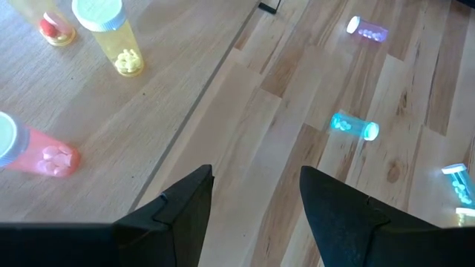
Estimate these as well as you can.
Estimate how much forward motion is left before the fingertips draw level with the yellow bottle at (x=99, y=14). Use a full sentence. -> Looking down the gripper's axis, the fingertips are behind the yellow bottle at (x=99, y=14) by 5 cm.
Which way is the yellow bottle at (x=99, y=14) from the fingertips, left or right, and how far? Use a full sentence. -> Measured sideways from the fingers, the position of the yellow bottle at (x=99, y=14) is 9 cm left.
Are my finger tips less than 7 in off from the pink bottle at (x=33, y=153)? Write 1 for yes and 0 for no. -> 1
